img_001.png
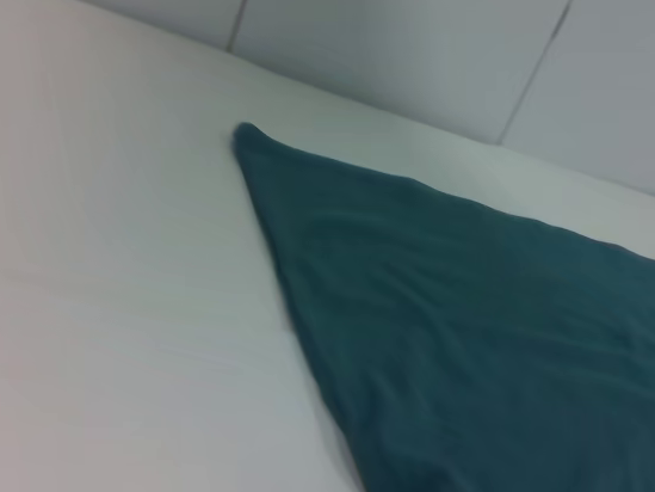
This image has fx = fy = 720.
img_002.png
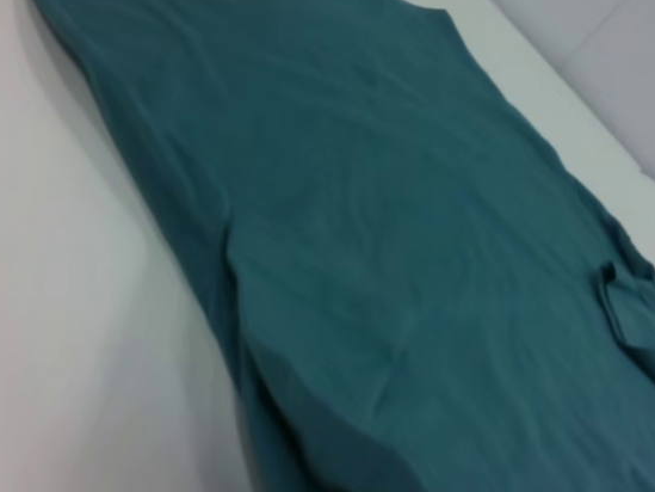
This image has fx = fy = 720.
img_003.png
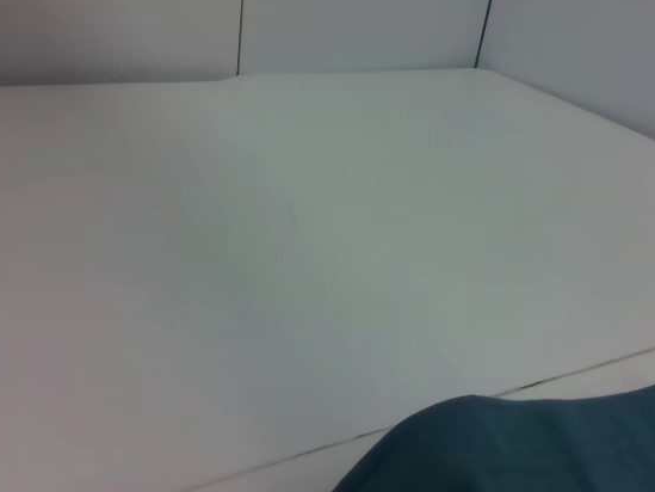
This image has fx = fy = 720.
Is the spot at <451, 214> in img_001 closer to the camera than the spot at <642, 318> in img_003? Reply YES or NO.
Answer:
NO.
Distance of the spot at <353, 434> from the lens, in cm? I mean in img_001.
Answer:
About 33cm.
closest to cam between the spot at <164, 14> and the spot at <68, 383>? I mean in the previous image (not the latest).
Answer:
The spot at <68, 383>.
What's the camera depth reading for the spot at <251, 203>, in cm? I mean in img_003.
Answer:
About 57cm.
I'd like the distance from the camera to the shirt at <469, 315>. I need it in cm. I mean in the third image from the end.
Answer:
About 49cm.
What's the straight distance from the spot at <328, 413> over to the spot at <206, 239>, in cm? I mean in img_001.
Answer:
About 15cm.
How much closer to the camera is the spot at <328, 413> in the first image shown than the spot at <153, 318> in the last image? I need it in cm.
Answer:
8cm.
